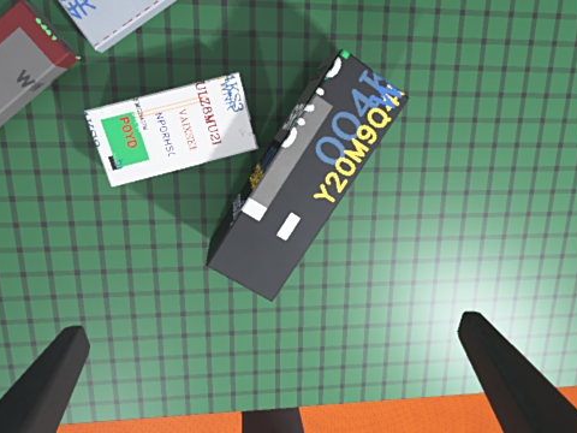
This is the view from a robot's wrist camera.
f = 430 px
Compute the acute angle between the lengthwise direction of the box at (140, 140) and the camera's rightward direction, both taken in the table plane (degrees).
approximately 14°
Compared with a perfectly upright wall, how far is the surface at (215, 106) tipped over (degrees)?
approximately 90°
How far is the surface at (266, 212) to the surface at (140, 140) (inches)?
approximately 2in
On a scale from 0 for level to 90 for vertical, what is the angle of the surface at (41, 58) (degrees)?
approximately 0°
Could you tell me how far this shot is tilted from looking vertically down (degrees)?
approximately 16°
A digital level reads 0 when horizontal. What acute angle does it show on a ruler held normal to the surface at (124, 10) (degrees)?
approximately 90°
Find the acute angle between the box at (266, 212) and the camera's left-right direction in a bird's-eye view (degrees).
approximately 57°
